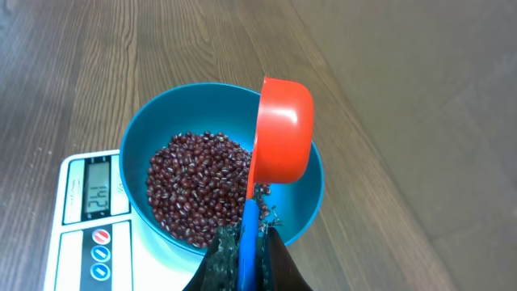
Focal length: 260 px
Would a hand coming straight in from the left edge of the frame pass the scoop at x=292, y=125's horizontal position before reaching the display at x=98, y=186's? No
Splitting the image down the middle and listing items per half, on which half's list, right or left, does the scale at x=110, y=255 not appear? Right
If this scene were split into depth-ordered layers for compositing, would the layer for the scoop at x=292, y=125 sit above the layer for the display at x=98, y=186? Yes
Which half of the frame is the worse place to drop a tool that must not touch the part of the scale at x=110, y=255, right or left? Left
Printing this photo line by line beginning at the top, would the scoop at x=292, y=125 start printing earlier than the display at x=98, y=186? Yes
